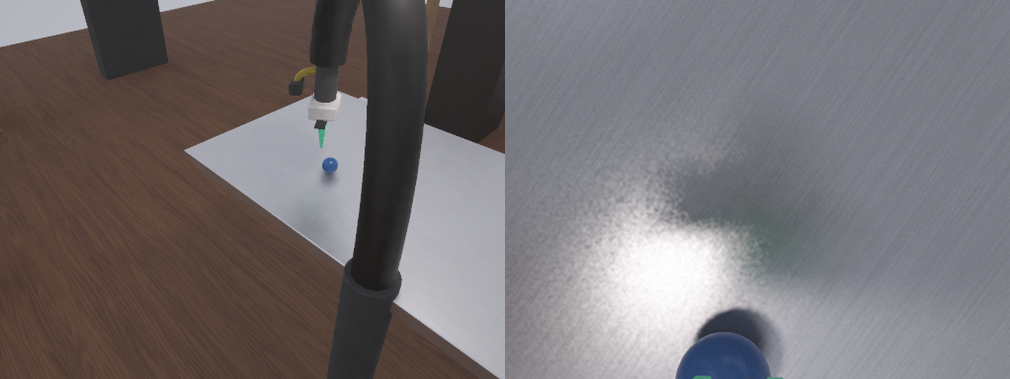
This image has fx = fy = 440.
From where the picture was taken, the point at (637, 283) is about 7 inches away.
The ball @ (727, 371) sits 6 inches from the camera.
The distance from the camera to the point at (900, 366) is 7 inches.
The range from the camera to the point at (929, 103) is 7 inches.
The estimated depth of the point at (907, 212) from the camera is 7 inches.
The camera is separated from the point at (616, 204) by 7 inches.
